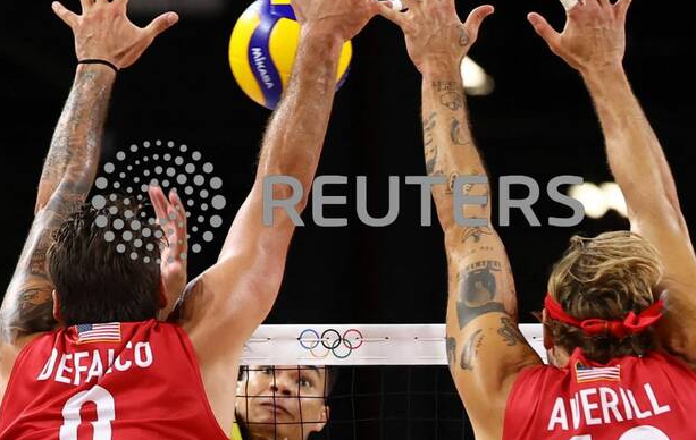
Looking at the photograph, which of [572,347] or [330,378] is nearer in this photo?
[572,347]

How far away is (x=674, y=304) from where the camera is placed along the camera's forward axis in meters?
6.03

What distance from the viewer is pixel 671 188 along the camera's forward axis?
6751 millimetres

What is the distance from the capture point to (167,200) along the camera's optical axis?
723 centimetres

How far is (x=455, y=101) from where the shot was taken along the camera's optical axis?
280 inches

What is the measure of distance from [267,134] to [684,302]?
1.81 meters

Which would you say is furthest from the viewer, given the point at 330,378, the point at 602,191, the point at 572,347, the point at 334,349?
the point at 602,191

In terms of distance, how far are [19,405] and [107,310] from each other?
1.41 feet

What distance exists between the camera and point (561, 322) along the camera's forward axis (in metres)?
5.92

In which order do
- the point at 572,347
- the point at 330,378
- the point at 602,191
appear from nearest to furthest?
the point at 572,347, the point at 330,378, the point at 602,191

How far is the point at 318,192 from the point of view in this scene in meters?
19.5

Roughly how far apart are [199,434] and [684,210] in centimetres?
1410

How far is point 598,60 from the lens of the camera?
7246 millimetres

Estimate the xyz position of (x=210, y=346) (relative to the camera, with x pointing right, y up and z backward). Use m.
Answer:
(-0.41, -0.38, -6.37)

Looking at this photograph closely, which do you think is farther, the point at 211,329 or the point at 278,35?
the point at 278,35

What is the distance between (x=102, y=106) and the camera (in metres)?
7.80

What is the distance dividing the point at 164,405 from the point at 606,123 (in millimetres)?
1821

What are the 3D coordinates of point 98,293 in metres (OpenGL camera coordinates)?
(-0.75, -0.22, -6.44)

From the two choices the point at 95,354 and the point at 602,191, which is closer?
the point at 95,354

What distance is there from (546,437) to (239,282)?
4.53ft

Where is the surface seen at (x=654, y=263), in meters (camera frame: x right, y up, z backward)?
(0.86, -0.12, -5.99)

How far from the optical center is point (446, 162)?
678cm

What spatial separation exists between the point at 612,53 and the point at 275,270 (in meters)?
1.44
